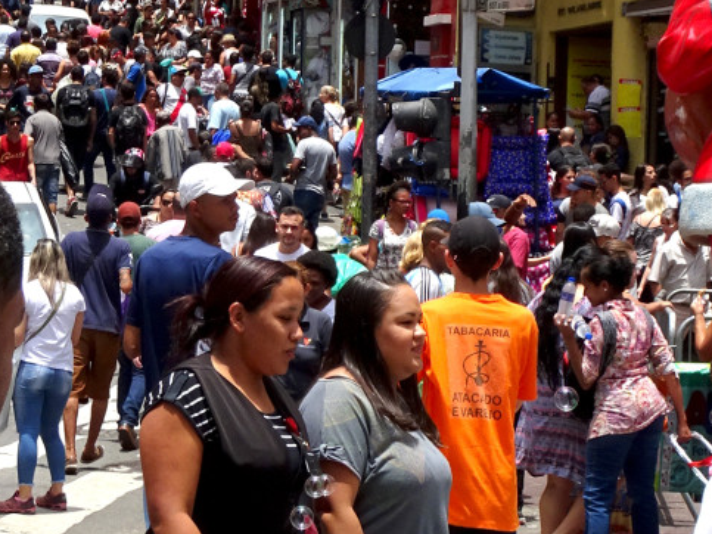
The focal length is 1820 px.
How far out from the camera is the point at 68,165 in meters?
23.7

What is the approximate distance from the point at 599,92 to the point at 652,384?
46.1ft

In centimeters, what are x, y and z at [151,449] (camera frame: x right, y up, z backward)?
(-51, -46, -457)

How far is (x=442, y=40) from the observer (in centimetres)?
2688

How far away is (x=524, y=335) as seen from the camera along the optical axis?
653 cm

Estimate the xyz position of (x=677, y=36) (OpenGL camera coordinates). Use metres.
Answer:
(1.60, 1.15, -9.07)

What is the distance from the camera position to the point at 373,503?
5281 mm

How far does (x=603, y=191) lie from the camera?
16.5m

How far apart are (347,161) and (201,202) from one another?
597 inches

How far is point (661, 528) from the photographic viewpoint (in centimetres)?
1130

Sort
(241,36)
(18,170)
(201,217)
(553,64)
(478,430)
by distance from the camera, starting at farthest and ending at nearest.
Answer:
(241,36) > (553,64) > (18,170) > (201,217) > (478,430)

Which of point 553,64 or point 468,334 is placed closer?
point 468,334

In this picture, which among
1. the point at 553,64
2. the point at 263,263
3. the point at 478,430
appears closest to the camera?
the point at 263,263

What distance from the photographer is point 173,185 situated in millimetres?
20129

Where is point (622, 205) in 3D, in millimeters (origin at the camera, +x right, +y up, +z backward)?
(2383, 549, -16372)

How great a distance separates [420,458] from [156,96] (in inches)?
866

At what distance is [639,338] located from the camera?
908 centimetres

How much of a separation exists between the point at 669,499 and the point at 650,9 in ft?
35.4

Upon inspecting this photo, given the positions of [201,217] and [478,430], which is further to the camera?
[201,217]

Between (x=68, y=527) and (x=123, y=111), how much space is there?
14.1 metres

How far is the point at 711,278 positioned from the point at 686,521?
7.55ft

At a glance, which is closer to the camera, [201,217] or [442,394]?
[442,394]

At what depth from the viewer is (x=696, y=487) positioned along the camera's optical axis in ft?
32.0
